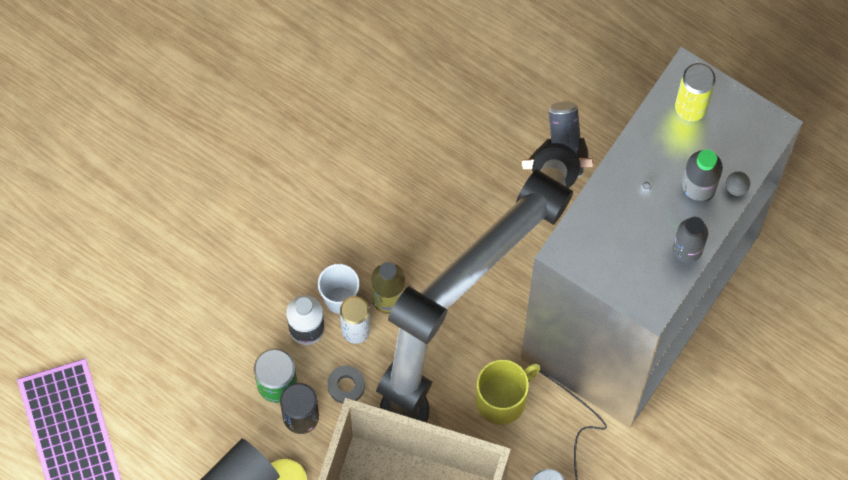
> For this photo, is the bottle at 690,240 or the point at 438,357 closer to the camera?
the bottle at 690,240
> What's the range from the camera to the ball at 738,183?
14.7 feet
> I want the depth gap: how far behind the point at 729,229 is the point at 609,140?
2.3 feet
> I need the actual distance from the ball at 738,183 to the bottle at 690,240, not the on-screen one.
0.5 feet
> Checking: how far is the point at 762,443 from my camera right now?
16.4 feet
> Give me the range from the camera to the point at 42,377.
16.5 feet
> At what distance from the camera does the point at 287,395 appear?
16.1 feet
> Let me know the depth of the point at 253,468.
14.7 feet
